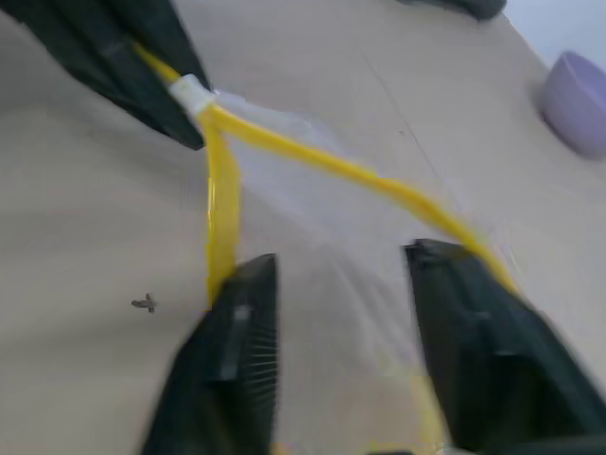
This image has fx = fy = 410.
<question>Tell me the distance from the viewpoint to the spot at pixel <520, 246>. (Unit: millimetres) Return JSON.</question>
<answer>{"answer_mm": 282}</answer>
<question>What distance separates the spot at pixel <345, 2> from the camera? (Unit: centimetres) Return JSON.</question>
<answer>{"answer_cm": 36.2}</answer>
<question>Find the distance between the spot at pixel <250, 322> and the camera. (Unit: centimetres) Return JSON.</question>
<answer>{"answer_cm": 7.1}</answer>
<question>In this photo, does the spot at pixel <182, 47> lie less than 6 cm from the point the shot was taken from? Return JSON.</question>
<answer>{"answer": false}</answer>
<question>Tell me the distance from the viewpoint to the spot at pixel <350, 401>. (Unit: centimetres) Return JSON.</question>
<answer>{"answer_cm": 16.3}</answer>
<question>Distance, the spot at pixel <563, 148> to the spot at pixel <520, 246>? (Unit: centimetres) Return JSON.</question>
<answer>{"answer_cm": 20.6}</answer>
